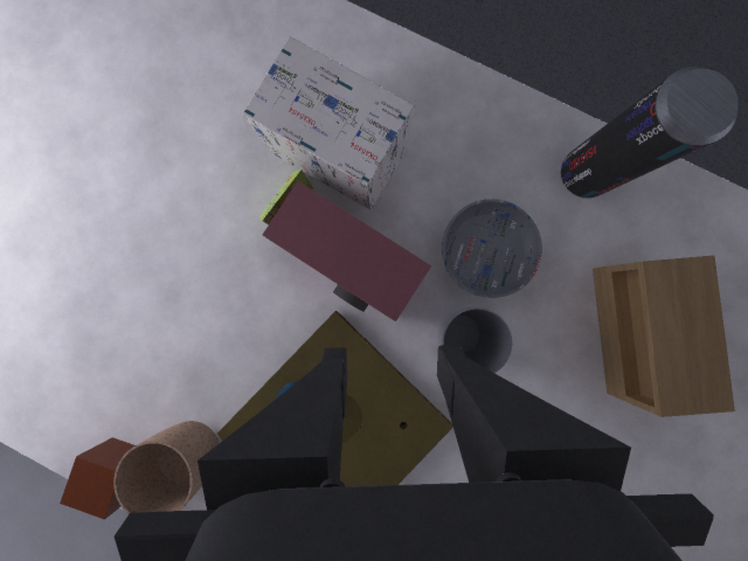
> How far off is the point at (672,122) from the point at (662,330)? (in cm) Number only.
15.9
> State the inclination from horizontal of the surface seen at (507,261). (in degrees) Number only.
0
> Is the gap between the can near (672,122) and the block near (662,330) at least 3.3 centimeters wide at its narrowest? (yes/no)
yes
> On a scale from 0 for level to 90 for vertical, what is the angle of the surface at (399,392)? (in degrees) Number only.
0
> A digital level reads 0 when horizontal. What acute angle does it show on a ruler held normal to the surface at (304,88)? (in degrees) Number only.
90
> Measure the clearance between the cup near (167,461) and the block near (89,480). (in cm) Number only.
0.6
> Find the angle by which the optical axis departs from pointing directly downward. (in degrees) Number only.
3
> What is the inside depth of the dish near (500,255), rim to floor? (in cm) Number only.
1.5
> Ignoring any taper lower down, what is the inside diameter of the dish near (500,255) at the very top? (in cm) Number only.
9.1
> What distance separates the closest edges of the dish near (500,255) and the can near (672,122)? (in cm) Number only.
5.4
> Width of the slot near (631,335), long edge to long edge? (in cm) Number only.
3.4
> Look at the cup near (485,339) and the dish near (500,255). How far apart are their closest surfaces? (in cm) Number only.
1.6
